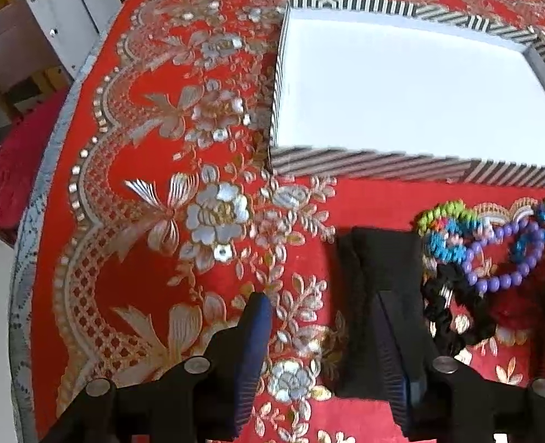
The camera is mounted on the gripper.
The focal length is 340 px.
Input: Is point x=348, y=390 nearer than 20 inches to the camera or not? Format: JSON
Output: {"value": true}
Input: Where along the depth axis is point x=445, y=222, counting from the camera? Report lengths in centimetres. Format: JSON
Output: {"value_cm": 21.9}
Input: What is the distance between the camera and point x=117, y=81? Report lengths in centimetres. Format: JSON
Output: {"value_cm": 32.5}
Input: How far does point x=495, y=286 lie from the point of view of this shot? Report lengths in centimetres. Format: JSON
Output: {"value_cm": 19.2}
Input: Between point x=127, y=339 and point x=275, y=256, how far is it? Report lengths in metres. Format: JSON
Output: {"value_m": 0.121}
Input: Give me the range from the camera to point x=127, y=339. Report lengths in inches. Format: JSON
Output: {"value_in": 8.3}
